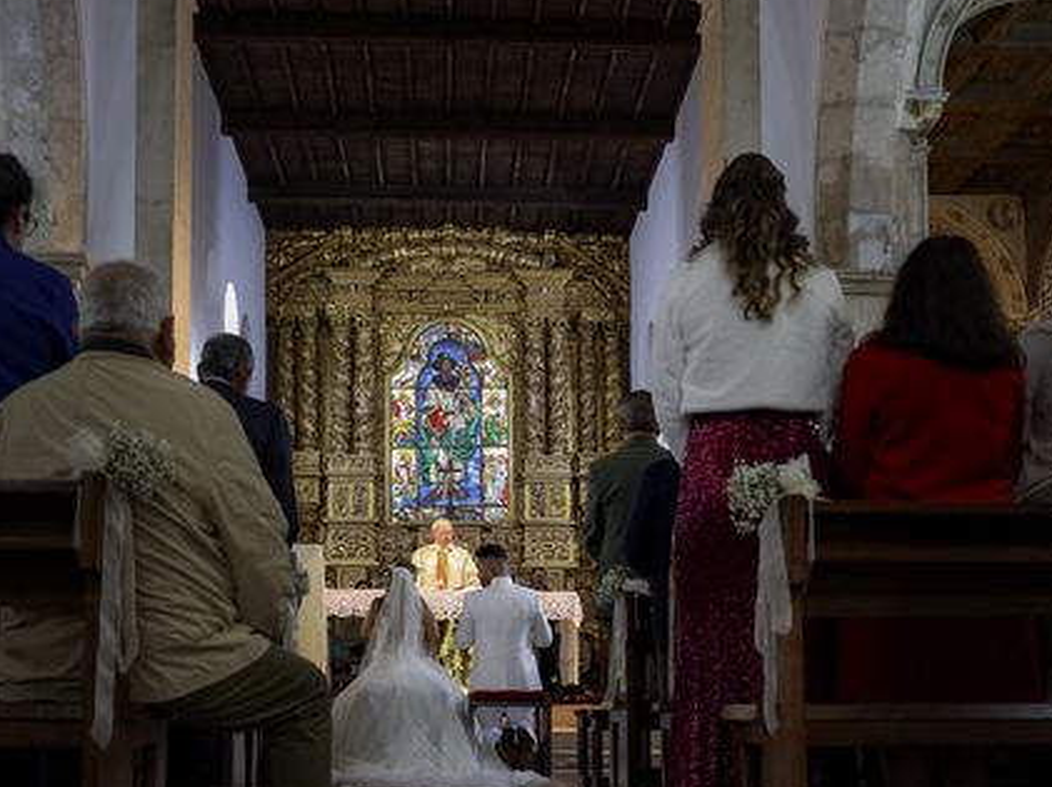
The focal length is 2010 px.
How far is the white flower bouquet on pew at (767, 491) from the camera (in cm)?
408.6
